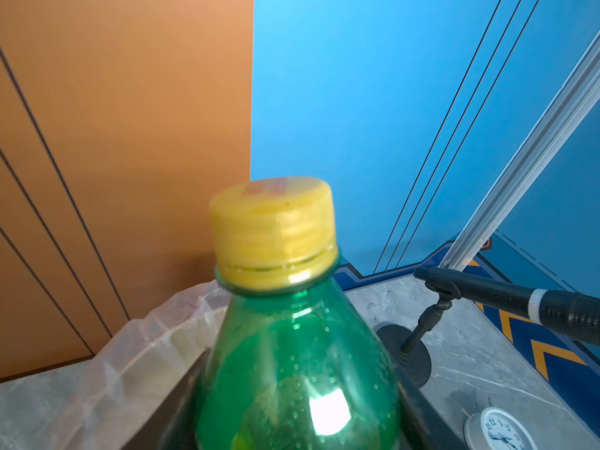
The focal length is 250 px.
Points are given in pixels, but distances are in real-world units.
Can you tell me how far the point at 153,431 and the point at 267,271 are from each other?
4.5 centimetres

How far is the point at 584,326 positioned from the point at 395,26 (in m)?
0.353

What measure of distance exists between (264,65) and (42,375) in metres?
0.557

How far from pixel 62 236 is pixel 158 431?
350mm

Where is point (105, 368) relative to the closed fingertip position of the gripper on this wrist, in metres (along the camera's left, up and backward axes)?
(0.130, -0.042, -0.077)

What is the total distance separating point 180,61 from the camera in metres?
0.240

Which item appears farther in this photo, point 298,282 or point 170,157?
point 170,157

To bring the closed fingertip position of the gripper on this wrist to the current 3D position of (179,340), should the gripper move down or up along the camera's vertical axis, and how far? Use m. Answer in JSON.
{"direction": "down", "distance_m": 0.037}

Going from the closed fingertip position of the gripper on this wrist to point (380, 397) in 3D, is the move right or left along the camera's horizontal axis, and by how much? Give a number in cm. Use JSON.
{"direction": "right", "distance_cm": 2.2}

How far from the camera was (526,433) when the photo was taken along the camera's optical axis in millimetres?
408

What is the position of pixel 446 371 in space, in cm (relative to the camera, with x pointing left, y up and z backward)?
(-29.0, -27.0, -50.8)

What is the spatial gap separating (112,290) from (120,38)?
321 millimetres

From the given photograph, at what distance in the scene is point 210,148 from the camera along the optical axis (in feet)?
0.991

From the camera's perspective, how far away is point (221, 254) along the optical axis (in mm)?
67

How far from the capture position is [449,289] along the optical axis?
0.375 m

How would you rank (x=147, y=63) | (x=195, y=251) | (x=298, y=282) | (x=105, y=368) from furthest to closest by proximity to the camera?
1. (x=195, y=251)
2. (x=147, y=63)
3. (x=105, y=368)
4. (x=298, y=282)

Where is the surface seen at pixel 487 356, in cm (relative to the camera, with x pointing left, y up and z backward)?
(-39.7, -26.0, -54.5)

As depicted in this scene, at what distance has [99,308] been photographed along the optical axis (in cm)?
38.8

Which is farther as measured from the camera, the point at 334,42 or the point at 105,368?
the point at 334,42

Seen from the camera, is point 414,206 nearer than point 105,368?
No

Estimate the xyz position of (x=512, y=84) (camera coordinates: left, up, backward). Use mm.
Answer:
(-354, 218, -421)

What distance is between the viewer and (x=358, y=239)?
534 millimetres

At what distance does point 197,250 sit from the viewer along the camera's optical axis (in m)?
0.389

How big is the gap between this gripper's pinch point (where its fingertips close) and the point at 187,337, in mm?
149

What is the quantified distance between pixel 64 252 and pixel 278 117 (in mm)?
312

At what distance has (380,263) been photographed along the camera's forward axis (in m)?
0.631

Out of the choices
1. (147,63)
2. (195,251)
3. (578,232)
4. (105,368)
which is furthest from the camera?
(578,232)
